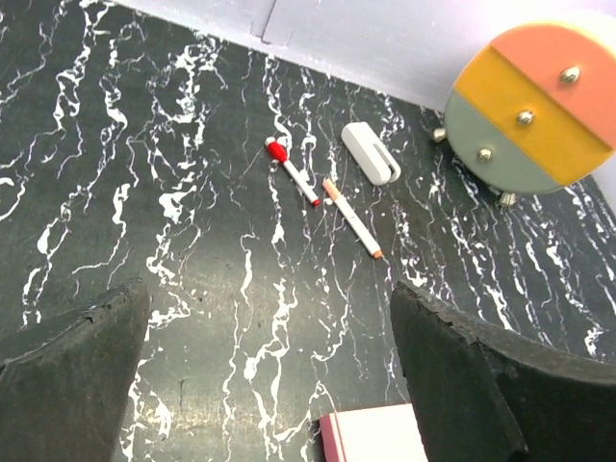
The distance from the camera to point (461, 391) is 3.7 in.
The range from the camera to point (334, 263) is 19.6 in.
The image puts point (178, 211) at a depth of 17.5 in.
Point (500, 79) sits 24.2 in from the camera.
